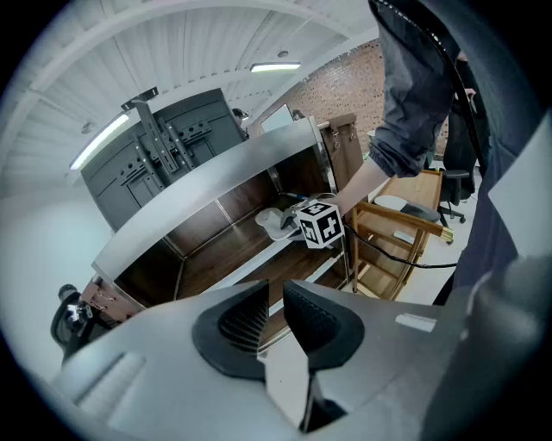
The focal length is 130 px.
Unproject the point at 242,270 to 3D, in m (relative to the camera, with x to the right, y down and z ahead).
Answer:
(-0.108, 0.169, 0.399)

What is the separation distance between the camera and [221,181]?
26.9 cm

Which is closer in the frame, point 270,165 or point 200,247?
point 270,165

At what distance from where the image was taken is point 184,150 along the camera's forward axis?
0.614m

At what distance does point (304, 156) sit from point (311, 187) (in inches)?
5.10

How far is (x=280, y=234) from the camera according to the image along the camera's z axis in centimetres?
41.8

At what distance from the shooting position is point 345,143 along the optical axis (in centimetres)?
43.0

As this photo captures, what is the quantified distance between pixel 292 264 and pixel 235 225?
1.260ft

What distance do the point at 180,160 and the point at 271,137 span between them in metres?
0.705

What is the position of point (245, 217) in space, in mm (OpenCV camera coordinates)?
(-179, -8, 744)

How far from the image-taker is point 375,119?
194.0 cm

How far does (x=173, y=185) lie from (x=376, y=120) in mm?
3520

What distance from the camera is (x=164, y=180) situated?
635 mm

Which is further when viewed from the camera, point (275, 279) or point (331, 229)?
point (275, 279)

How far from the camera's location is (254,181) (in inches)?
28.15

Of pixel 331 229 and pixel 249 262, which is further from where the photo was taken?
pixel 249 262

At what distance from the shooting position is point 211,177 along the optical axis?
25.6 centimetres

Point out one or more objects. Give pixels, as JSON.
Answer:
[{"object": "slipper", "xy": [275, 223]}]
